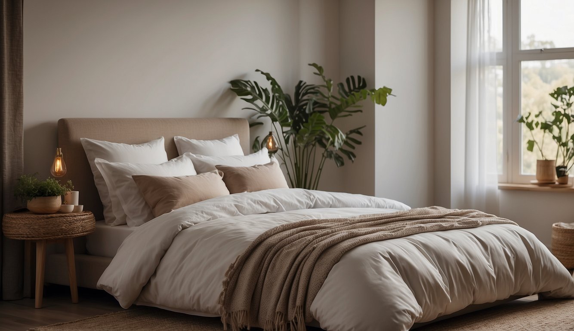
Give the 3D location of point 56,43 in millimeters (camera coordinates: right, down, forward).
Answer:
(-1525, -805, 4355)

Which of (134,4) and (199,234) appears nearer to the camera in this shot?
(199,234)

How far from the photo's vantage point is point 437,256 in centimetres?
323

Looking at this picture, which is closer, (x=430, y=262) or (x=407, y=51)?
(x=430, y=262)

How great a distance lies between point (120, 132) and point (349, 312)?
96.4 inches

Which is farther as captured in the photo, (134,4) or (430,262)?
(134,4)

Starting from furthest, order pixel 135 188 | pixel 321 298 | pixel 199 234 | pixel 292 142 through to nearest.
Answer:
pixel 292 142 > pixel 135 188 > pixel 199 234 > pixel 321 298

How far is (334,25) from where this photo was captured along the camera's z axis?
6.58 metres

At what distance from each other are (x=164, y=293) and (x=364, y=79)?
3521mm

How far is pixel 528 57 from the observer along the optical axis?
663 centimetres

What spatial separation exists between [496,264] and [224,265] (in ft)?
4.75

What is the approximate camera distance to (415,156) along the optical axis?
265 inches

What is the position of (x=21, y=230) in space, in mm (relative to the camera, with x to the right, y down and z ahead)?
(-1500, 366, 3721)

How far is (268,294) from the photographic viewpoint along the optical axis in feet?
10.0

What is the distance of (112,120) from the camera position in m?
4.56

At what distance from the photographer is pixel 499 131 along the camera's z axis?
22.2 feet

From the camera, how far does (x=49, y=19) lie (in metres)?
4.30

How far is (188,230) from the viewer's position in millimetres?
3529

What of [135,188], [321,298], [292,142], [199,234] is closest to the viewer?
[321,298]

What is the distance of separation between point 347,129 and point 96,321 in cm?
364

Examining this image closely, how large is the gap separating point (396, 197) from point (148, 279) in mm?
3567

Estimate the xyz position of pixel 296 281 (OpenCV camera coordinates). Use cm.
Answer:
(4, 52, 297)

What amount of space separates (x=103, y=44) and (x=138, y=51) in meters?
0.32
